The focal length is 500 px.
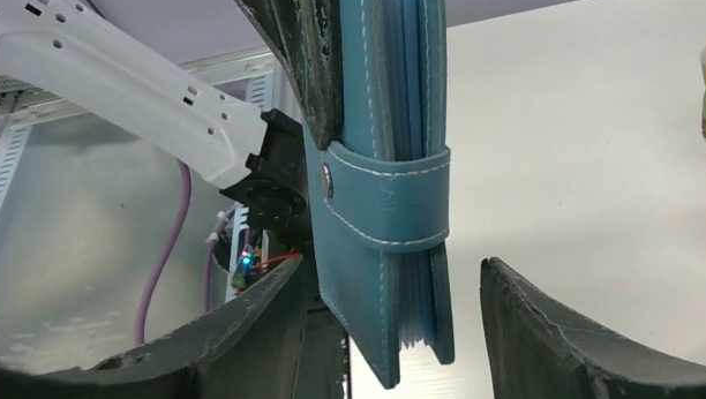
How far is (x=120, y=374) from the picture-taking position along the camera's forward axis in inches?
2.61

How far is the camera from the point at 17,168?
734 mm

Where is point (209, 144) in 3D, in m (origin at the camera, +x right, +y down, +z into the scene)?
(-0.111, -0.042, 0.402)

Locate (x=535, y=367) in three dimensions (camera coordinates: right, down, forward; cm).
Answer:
(3.3, 3.0, 8.6)

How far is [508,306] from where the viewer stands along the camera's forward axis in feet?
0.352

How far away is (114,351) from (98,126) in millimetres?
348

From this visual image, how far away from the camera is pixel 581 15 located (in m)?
0.609

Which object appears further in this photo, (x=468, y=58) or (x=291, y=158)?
(x=468, y=58)

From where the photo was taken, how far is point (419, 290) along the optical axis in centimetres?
12.4

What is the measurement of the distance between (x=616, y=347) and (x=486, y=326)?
5.9 centimetres

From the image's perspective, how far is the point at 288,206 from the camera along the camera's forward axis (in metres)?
0.446

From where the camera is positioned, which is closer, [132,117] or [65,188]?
[132,117]

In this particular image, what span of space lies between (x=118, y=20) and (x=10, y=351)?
428 millimetres

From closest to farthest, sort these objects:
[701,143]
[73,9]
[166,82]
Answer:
1. [73,9]
2. [166,82]
3. [701,143]

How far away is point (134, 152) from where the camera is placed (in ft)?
2.262

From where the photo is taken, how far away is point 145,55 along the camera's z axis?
0.379m

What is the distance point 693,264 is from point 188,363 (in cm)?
48.1

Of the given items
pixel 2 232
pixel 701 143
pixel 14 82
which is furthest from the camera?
pixel 14 82

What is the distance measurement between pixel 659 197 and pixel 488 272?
42.3 cm

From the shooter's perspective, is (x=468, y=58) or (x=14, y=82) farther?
(x=14, y=82)

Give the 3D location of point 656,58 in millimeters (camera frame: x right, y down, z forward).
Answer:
(350, -163, 545)

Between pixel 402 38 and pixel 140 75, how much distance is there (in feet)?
1.024

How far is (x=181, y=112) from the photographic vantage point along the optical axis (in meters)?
0.389
